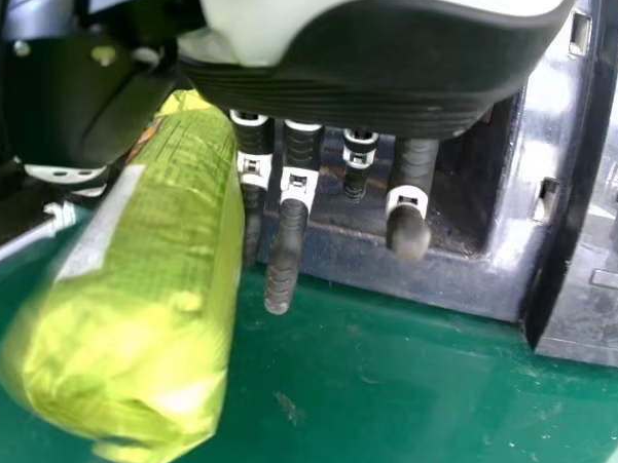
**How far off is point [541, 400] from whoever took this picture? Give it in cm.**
15.8 centimetres or so.

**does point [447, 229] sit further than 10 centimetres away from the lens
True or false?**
True.

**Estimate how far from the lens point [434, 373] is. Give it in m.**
Its depth is about 0.179 metres.

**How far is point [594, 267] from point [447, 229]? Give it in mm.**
approx 109 millimetres

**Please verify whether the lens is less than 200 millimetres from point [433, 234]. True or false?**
False.

